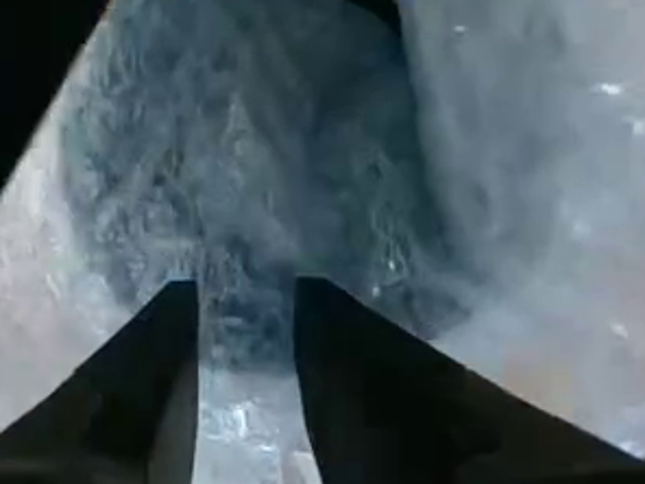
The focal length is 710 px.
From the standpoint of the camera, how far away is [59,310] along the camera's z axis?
23.7 cm

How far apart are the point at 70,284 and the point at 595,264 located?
0.528ft

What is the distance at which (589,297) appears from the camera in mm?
189

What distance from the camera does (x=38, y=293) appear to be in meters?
0.240

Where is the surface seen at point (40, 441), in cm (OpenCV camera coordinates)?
(-2.4, 1.7, 5.8)

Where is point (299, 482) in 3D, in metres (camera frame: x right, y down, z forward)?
(-0.007, 0.065, 0.198)

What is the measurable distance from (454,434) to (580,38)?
0.516ft

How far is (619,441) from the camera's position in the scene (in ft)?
0.615

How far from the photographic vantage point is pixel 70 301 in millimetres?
237

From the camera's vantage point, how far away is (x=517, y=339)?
18.2 centimetres

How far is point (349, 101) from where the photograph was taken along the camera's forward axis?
16.8cm

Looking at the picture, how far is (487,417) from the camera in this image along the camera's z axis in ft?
0.230

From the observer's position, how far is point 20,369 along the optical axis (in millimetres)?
238

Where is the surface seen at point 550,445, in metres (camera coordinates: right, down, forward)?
(0.019, 0.017, 0.066)

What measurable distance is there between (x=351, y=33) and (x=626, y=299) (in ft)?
0.308
